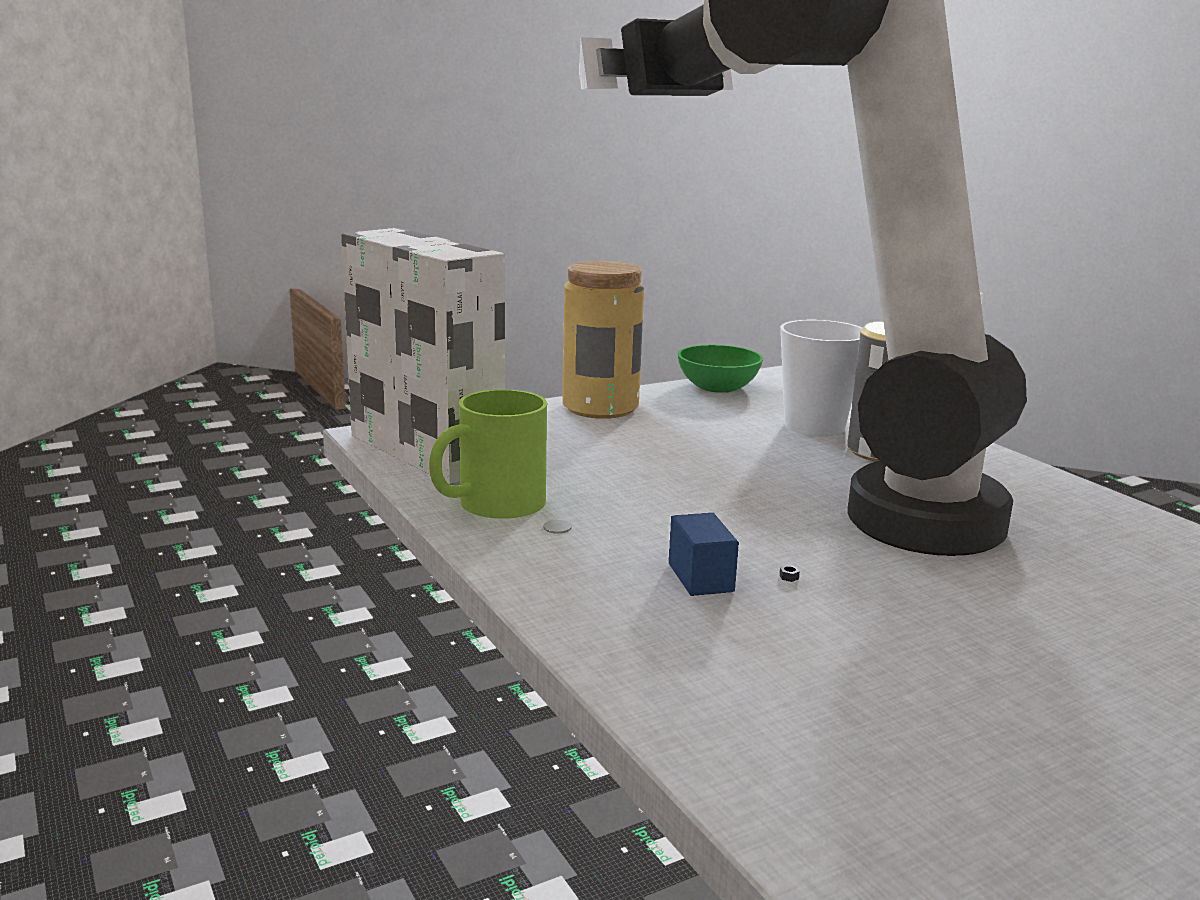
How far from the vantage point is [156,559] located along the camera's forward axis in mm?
2772

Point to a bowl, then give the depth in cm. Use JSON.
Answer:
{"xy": [719, 374], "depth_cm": 118.4}

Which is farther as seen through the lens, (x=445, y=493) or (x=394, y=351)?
(x=394, y=351)

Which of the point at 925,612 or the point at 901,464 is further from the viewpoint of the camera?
the point at 901,464

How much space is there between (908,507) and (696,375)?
1.336ft

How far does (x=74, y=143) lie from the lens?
3.577m

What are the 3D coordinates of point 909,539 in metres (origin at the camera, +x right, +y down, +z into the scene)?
(0.238, 0.069, 0.834)

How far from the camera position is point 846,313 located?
3652mm

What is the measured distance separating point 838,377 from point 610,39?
388 millimetres

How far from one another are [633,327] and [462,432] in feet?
0.989

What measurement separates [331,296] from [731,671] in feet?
12.420

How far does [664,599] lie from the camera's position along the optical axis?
755mm

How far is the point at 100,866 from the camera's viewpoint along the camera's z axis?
1.747m

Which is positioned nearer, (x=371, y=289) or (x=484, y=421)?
(x=484, y=421)

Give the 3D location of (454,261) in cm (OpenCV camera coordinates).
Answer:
(-11.8, -15.3, 87.7)

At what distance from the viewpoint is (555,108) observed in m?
3.714

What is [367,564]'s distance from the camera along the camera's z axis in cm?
278.2

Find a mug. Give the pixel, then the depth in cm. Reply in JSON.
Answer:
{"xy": [497, 454], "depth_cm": 85.6}

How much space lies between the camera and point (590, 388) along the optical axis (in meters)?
1.103
